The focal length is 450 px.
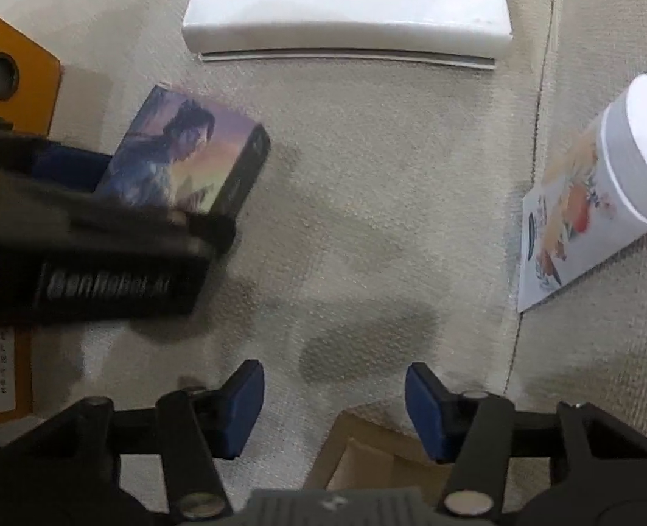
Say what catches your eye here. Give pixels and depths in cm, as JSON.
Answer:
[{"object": "beige sofa", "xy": [405, 220], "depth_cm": 20.5}]

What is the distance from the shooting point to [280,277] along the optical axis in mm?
208

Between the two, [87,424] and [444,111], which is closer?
[87,424]

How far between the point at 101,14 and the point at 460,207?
25.9 cm

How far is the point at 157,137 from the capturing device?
180 mm

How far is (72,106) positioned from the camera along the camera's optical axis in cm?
23.4

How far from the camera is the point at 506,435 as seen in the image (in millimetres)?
76

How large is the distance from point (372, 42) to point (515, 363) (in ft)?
0.547

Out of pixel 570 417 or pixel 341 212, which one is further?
pixel 341 212

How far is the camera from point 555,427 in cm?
8.0

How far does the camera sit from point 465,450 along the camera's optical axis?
71 mm

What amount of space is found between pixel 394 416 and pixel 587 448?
13.2 cm

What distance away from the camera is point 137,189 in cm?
17.6

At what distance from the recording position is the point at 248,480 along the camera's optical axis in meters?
0.196

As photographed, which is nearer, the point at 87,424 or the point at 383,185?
the point at 87,424

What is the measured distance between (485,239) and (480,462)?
148 millimetres

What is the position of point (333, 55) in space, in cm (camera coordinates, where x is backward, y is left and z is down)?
(-21.7, -0.5, -10.7)

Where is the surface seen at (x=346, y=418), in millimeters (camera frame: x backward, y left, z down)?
(-194, -10, 69)
